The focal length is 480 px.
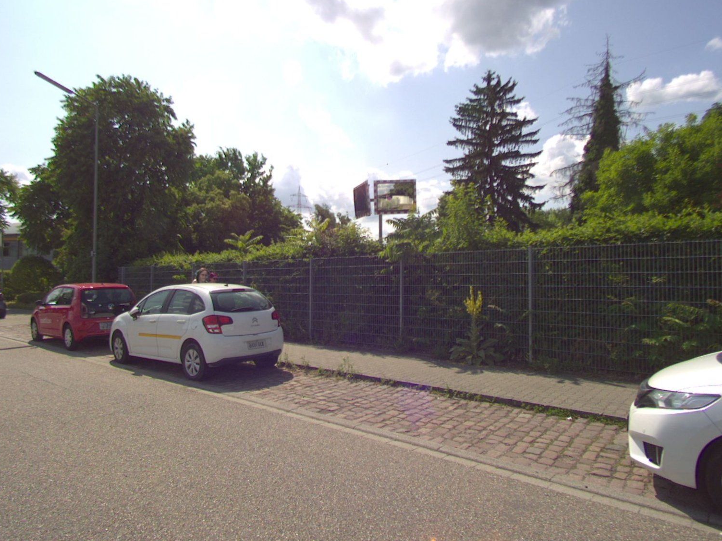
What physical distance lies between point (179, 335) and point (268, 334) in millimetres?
1430

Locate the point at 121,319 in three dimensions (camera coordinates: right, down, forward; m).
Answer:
(-4.56, 0.90, 8.82)

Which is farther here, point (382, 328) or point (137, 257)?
point (137, 257)

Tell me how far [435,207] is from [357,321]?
290 cm

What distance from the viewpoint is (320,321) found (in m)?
11.2

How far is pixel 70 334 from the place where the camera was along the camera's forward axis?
33.5ft

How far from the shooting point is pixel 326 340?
10.9 meters

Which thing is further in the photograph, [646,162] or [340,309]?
[646,162]

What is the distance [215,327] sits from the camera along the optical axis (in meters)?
7.32

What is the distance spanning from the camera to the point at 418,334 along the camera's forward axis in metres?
9.77

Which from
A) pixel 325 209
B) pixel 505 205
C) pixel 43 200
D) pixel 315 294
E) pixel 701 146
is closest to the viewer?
pixel 315 294

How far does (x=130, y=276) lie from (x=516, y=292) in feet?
57.8

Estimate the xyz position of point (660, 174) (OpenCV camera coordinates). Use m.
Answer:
(11.47, -3.58, 19.37)

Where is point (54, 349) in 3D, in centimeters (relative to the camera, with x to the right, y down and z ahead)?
(-712, 179, 1063)

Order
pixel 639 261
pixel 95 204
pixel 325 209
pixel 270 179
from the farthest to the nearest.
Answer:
pixel 325 209 → pixel 270 179 → pixel 95 204 → pixel 639 261

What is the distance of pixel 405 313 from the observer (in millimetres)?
10066

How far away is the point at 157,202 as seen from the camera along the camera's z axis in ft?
72.8

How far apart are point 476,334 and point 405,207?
3.21 meters

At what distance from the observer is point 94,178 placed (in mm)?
18455

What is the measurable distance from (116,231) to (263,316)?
17204 millimetres

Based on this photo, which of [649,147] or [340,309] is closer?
[340,309]

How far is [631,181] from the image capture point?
20.3 meters

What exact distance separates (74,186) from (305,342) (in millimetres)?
15978
